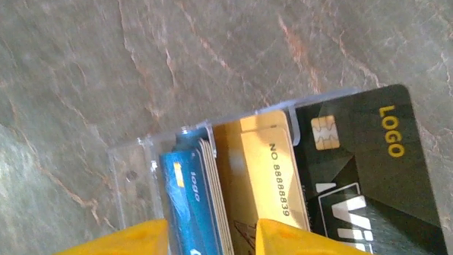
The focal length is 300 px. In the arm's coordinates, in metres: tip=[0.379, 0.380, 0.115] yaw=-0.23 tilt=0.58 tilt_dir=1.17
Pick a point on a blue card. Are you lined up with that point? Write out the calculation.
Blue card: at (191, 231)
Going straight down, the gripper lands at: (209, 222)
Offset right in the picture ≈ -0.006 m
Offset up in the picture ≈ -0.009 m
Picture right, in the arm's axes = (cos(yaw), sin(yaw)) = (cos(-0.23), sin(-0.23)) = (0.974, -0.228)
Picture up, in the arm's axes = (-sin(yaw), cos(yaw)) = (0.228, 0.974)
Move = offset right * picture right + offset up * picture up = -0.006 * (0.974, -0.228) + (-0.009) * (0.228, 0.974) = (-0.008, -0.007) m
Target = tip + move = (0.379, 0.380) + (-0.008, -0.007) = (0.371, 0.373) m
Distance to move = sqrt((-0.008)^2 + (-0.007)^2) = 0.011 m
Lined up (within 0.02 m)? 0.011 < 0.02, so yes
